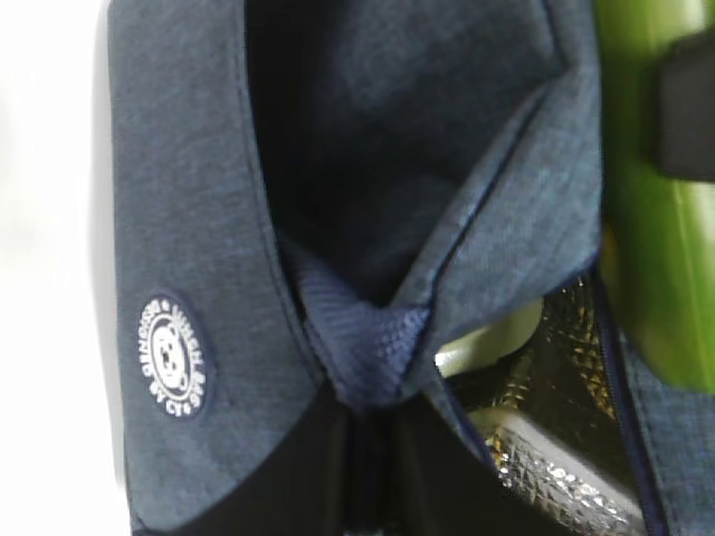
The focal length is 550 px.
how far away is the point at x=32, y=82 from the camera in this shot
23 cm.
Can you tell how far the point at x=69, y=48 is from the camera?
23 cm.
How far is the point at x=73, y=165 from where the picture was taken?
23 cm.
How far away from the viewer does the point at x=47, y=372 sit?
22 cm.
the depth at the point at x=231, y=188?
13 cm.
